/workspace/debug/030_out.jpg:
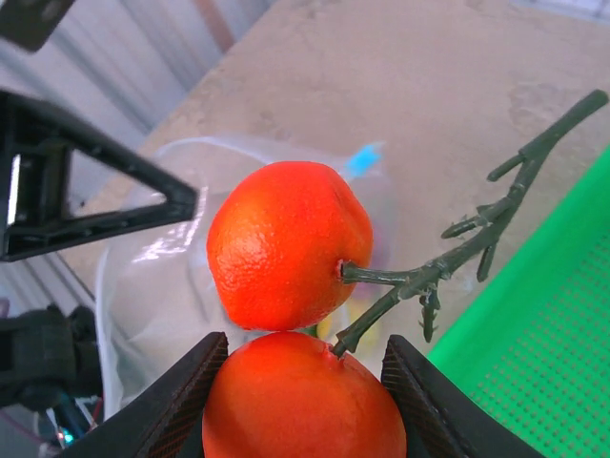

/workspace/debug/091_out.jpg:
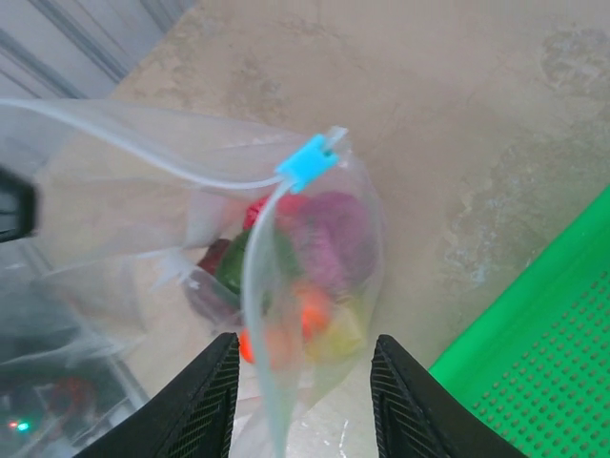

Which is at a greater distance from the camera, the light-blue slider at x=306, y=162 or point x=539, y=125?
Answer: Point x=539, y=125
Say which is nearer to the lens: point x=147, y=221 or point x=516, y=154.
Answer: Point x=516, y=154
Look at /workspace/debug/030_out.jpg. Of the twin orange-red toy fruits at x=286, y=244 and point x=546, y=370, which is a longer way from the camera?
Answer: Point x=546, y=370
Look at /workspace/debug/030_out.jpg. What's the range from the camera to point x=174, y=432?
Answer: 64mm
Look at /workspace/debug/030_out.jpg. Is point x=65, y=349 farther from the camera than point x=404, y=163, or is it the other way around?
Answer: Point x=404, y=163
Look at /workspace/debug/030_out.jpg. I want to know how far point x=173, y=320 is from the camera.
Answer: 462mm
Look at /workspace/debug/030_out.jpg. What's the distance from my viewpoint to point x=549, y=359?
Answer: 356mm
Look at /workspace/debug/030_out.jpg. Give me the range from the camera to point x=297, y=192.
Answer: 95mm
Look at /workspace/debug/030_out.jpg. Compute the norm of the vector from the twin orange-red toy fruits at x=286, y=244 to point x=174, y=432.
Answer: 44mm
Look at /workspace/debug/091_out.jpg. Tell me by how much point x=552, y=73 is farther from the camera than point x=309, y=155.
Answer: 296mm
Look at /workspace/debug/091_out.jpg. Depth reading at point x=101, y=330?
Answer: 424mm
